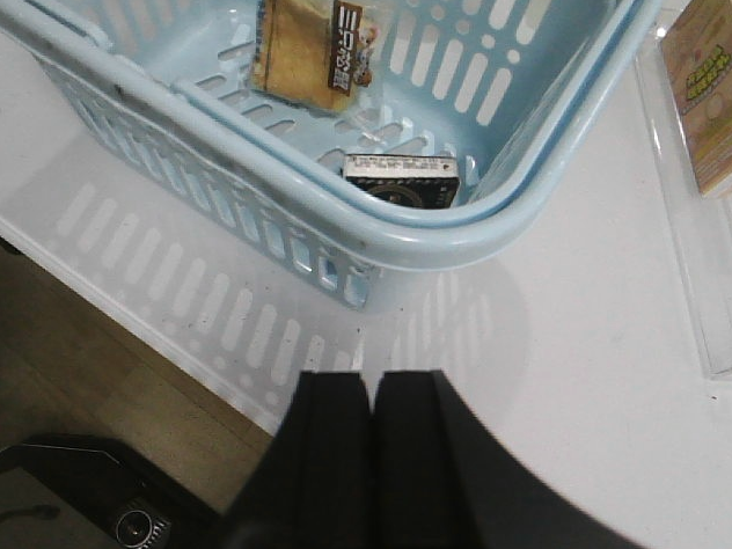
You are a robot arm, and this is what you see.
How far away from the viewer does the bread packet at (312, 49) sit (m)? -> 0.39 m
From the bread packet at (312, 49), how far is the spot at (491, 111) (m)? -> 0.13 m
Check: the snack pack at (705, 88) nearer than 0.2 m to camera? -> nope
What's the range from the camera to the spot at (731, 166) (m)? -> 0.41 m
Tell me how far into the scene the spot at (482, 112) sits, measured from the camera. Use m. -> 0.41 m
